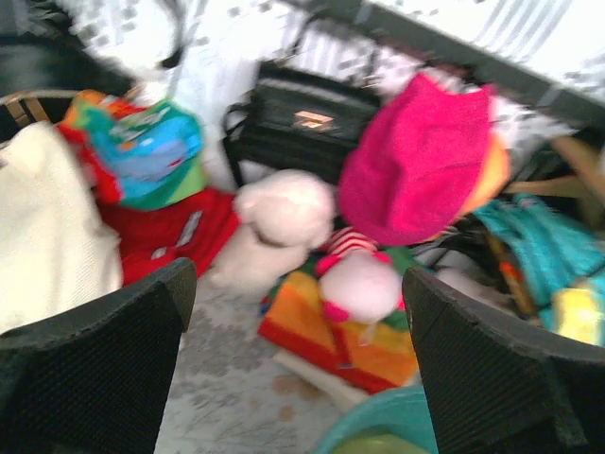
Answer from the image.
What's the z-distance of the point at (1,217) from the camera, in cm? The estimated depth of the point at (1,217) from the camera is 34.5 cm.
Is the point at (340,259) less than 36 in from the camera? Yep.
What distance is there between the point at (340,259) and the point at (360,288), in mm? The point at (340,259) and the point at (360,288) are 55 mm apart.
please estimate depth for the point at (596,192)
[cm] From where the picture was taken, the point at (596,192) is about 40.8 cm away.
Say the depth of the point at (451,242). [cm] Measured from the camera, the point at (451,242) is 62.1 cm away.
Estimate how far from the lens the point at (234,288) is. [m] Along the camera's viewing axis, the point at (234,288) is 0.566 m out.
